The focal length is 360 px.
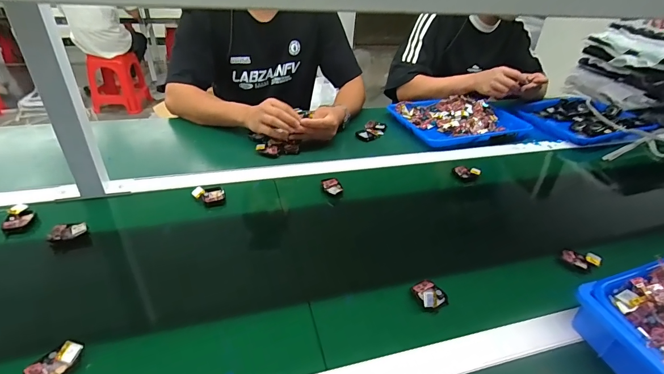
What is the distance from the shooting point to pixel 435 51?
1130 mm

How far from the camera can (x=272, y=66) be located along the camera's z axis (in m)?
1.005

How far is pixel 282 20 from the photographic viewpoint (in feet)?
3.125

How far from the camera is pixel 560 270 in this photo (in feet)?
1.923

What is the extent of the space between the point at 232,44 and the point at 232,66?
59 millimetres

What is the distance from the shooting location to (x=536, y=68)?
1.235 metres

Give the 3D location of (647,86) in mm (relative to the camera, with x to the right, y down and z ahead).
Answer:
(901, -288, 1022)

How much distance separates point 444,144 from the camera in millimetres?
852

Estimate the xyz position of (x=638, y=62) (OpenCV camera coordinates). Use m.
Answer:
(0.872, -0.353, 1.017)

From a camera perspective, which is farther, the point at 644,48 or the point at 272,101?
the point at 644,48

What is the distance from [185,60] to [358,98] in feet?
1.523

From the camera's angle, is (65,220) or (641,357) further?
(65,220)

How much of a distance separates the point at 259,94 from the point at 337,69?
9.57 inches

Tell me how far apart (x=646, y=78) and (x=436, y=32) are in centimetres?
59.9

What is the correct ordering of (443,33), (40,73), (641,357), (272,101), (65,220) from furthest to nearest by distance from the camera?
(443,33)
(272,101)
(65,220)
(40,73)
(641,357)

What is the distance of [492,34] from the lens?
1.187 m

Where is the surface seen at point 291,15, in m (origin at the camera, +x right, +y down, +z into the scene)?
(-0.106, -0.456, 0.948)

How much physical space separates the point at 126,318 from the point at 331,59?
0.843 metres

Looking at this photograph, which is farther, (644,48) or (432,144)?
(644,48)

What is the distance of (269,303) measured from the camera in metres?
0.915

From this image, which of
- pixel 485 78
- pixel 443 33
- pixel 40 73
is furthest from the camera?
pixel 443 33

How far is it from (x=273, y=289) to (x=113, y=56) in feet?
7.516

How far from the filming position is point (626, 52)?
1043mm
